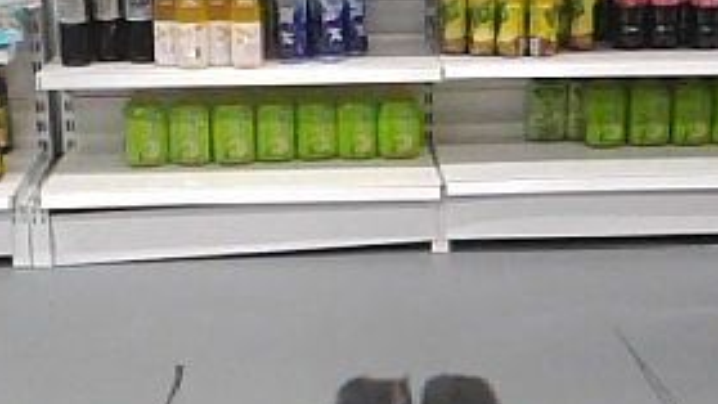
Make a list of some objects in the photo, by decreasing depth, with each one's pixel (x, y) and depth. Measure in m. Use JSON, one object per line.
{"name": "green can", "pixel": [690, 99], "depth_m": 3.012}
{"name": "green can", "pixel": [649, 101], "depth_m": 3.009}
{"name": "green can", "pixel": [606, 104], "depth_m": 3.006}
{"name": "green can", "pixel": [145, 122], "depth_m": 2.876}
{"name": "white shelf", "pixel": [395, 63], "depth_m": 2.837}
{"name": "white shelf", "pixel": [81, 181], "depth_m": 2.833}

